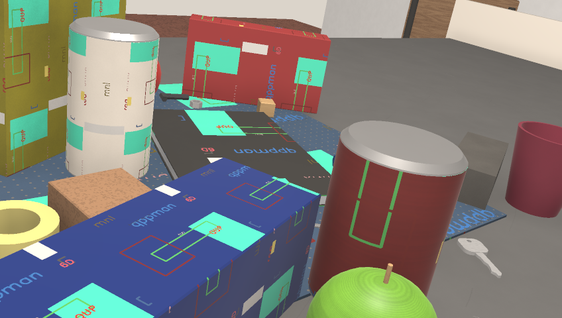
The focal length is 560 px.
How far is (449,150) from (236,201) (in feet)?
0.407

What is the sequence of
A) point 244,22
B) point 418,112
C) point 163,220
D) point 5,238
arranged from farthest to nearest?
point 418,112 > point 244,22 > point 5,238 > point 163,220

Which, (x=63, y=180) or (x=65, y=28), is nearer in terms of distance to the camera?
(x=63, y=180)

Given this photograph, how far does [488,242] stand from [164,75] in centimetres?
49.0

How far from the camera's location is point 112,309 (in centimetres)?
20.4

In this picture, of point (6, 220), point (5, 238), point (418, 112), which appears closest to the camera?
point (5, 238)

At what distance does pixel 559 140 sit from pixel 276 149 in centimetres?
28.4

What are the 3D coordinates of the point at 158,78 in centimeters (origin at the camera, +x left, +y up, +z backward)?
(13.5, 8.8, -61.7)

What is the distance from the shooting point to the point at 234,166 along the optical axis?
1.122ft

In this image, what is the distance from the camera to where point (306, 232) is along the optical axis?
32.5cm

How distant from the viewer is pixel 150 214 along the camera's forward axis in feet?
0.893

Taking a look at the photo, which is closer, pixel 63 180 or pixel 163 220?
pixel 163 220

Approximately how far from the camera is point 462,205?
53.1cm

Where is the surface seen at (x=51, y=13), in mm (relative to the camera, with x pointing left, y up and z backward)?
(175, 111, -431)

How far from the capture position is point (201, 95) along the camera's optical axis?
2.310 feet

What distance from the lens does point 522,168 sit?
535 mm

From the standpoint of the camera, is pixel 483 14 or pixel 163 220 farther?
pixel 483 14

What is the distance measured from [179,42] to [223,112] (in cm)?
40.8

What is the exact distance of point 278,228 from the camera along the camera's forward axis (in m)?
0.283

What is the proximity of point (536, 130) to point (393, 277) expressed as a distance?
0.361 metres

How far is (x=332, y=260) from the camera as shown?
328 mm

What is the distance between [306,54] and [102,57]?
0.335 meters

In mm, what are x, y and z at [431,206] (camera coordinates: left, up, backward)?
(-80, -25, -301)
